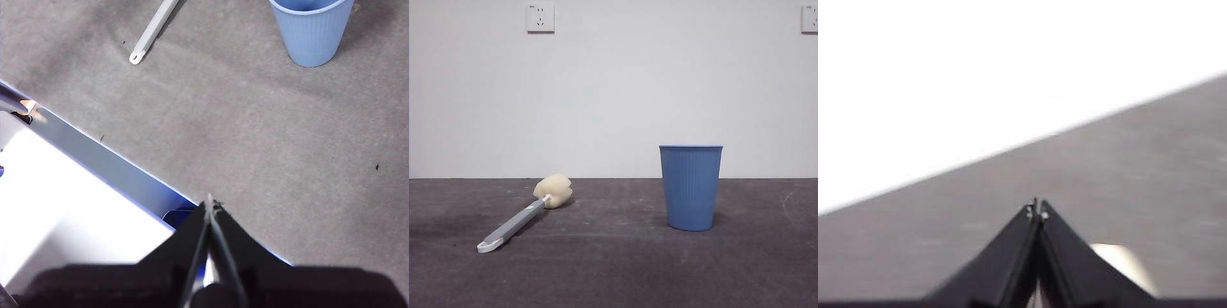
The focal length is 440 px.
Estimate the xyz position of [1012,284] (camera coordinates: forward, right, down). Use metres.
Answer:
(0.087, -0.002, 0.025)

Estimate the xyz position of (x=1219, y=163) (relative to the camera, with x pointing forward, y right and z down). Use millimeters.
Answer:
(671, 304, 14)

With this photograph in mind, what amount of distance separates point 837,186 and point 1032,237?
2.383 ft

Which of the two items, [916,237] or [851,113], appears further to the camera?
[851,113]

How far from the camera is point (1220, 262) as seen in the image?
508mm

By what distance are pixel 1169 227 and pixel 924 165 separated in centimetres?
43.6

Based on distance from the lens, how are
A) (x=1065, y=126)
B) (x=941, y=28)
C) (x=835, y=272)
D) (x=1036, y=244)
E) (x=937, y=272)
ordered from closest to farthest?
(x=1036, y=244)
(x=937, y=272)
(x=835, y=272)
(x=941, y=28)
(x=1065, y=126)

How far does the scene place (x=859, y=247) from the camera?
2.210 feet

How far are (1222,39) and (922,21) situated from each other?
2.018ft

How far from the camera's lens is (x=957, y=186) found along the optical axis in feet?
2.507

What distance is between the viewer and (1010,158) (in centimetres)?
81.1

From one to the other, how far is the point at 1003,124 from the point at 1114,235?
32.3 cm

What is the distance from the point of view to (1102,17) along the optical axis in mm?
792

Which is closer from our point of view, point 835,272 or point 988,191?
point 835,272

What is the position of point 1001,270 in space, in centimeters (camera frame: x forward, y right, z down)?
(9.1, -0.4, 2.4)

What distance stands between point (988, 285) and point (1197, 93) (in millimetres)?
893

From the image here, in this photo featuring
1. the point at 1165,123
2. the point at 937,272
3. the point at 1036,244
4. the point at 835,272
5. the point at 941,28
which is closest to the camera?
the point at 1036,244

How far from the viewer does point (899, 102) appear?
0.739m

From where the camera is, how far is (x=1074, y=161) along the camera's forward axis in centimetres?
76.0

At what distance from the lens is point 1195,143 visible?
729mm

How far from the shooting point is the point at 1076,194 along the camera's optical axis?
67.5 centimetres

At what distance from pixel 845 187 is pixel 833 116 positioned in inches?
5.06
